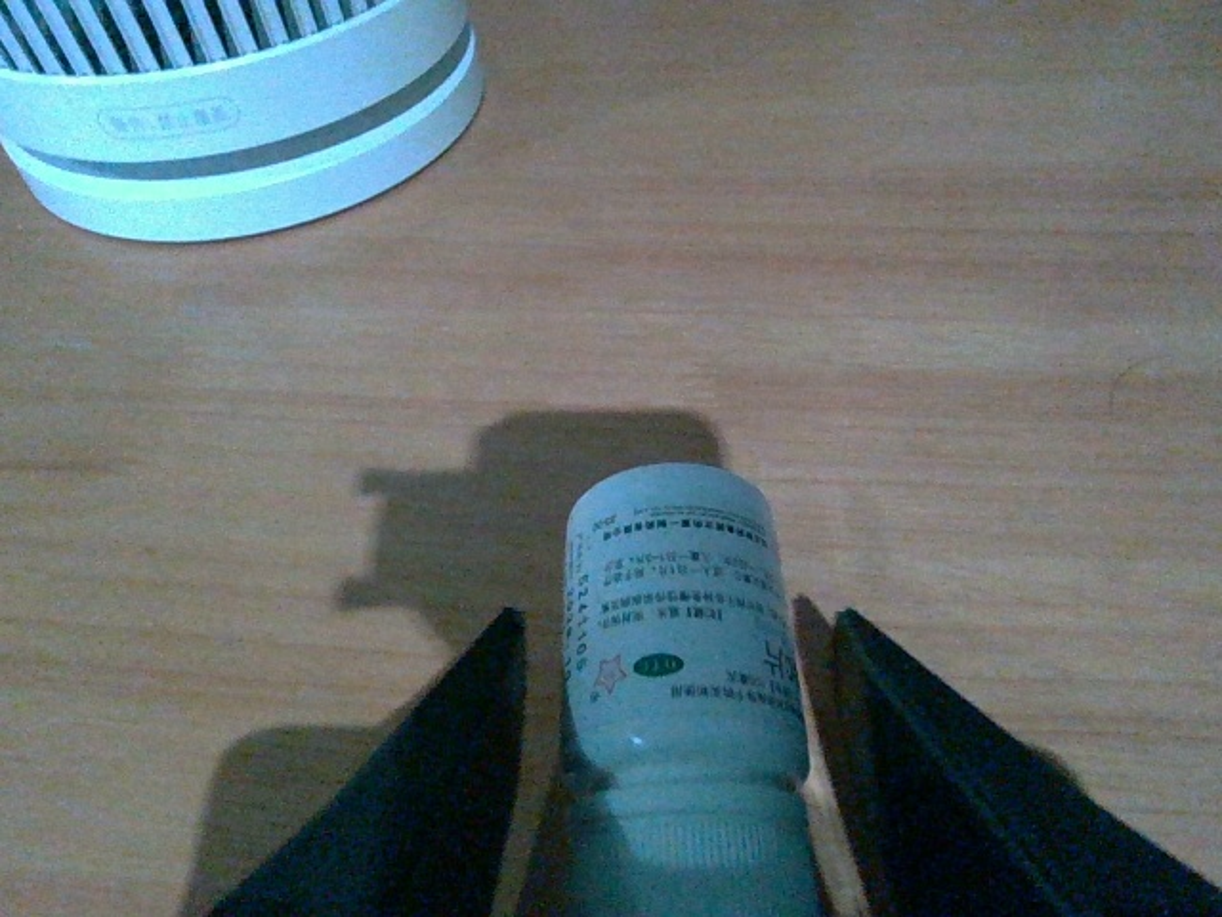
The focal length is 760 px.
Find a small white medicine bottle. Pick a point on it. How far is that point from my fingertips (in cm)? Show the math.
Where the fingertips would meet: at (671, 638), depth ≈ 10.0 cm
Small white medicine bottle: at (684, 734), depth ≈ 8.0 cm
Forward = object depth − fingertip depth = 8.0 − 10.0 = -2.0 cm
Right of the fingertips ≈ 0.0 cm
Down from the fingertips ≈ 0.6 cm
Total distance = √(forward² + right² + down²) = √((-2.0)² + 0.0² + 0.6²) = 2.1 cm
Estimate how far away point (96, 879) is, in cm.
10.0
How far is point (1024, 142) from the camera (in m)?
0.20
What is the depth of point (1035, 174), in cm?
18.8
